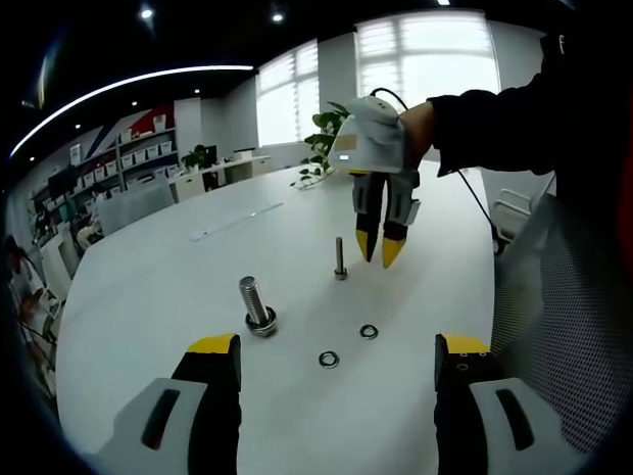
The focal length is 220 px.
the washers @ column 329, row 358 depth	7 inches
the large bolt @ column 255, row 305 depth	8 inches
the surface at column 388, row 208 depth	10 inches
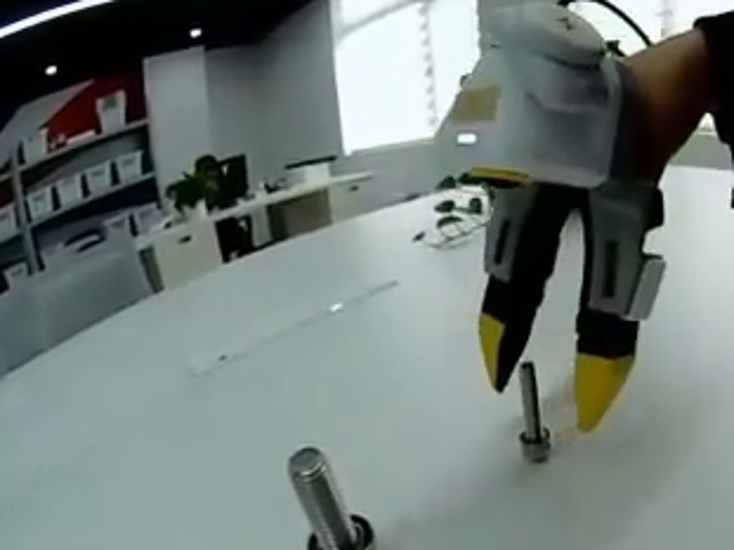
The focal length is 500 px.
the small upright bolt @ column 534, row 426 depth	10 inches
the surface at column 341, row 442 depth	13 inches
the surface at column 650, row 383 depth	12 inches
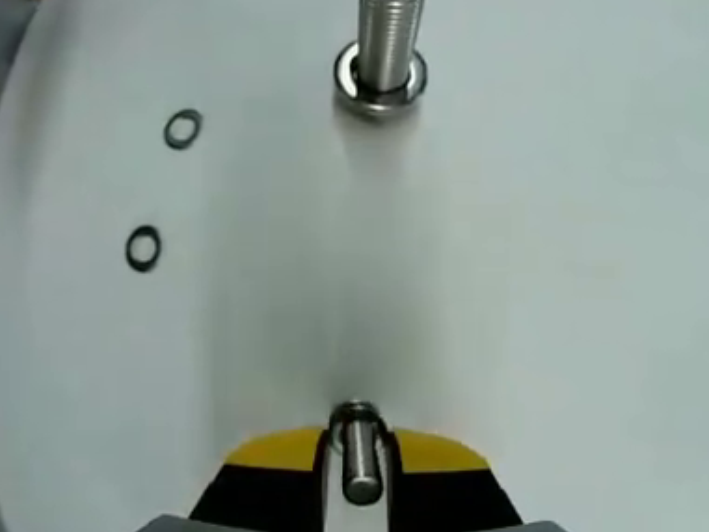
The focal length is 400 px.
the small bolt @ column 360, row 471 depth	4 inches
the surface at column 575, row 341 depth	6 inches
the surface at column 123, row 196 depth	6 inches
